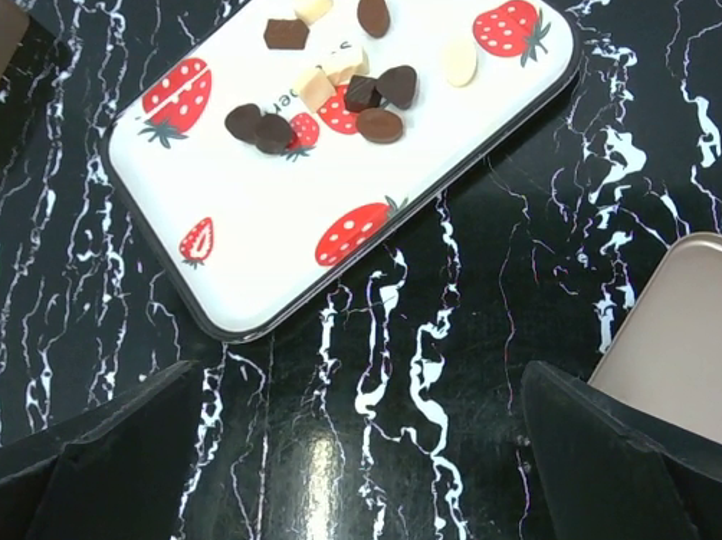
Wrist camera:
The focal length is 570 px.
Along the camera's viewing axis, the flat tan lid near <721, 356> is 13.0 inches out.
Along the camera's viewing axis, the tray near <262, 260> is 17.3 inches out.
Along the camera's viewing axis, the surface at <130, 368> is 17.8 inches out.
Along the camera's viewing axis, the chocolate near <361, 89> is 17.6 inches out.
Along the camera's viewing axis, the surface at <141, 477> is 4.3 inches out.
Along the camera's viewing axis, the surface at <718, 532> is 2.5 inches out.
